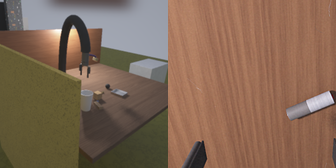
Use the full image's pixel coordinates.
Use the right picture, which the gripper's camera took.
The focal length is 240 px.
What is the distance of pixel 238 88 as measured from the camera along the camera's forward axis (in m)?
0.251

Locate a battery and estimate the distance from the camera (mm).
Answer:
[310, 105], 238 mm

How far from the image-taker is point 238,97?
0.256m

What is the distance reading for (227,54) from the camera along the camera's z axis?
236mm

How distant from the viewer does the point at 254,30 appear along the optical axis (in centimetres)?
22.4

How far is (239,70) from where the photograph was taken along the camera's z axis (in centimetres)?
24.2

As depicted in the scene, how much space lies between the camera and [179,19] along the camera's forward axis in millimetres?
227

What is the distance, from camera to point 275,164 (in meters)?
0.292

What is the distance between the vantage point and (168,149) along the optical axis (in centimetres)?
29.4
